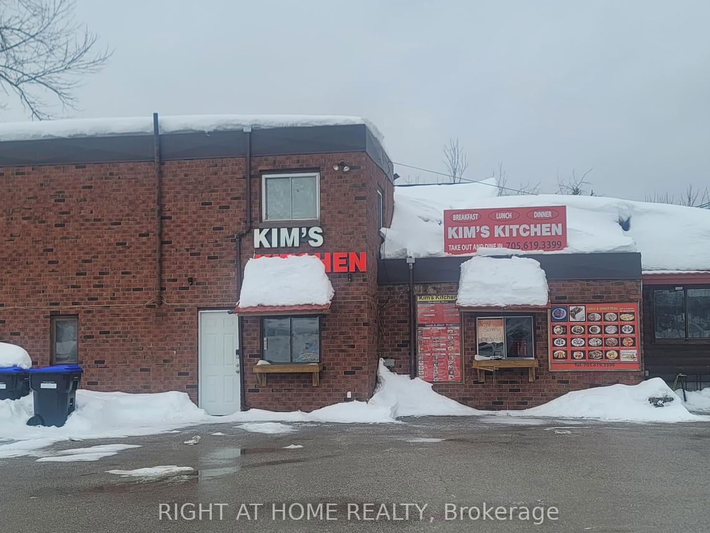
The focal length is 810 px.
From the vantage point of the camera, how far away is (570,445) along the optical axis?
11477mm

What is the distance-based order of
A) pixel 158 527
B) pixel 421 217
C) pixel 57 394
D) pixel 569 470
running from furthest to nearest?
pixel 421 217 > pixel 57 394 > pixel 569 470 > pixel 158 527

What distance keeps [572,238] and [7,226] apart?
12.3 meters

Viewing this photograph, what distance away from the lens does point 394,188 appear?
22.6 metres

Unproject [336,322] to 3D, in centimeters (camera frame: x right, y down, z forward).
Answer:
(-37, 113, 1623)

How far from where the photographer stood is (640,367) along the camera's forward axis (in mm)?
16948

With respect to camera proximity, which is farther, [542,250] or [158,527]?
[542,250]

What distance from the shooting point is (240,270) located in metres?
16.4

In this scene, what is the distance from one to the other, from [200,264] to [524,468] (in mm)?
9009

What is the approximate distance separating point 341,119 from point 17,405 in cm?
816

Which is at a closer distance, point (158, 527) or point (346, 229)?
point (158, 527)

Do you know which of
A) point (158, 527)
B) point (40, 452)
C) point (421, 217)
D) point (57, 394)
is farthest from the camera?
point (421, 217)

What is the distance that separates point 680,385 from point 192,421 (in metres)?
11.8

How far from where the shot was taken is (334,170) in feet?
53.9

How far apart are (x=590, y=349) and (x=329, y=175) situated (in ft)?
21.6

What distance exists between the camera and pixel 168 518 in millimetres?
7197

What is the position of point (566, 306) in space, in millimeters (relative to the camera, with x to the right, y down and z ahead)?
(4503, 849, 17193)

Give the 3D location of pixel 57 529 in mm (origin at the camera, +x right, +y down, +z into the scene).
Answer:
(-2514, 2224, 6858)

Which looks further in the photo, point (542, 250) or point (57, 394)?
point (542, 250)

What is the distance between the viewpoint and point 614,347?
1700 centimetres

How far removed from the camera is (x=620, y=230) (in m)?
20.7

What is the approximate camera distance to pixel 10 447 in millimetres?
11650

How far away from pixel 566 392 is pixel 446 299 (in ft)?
10.5
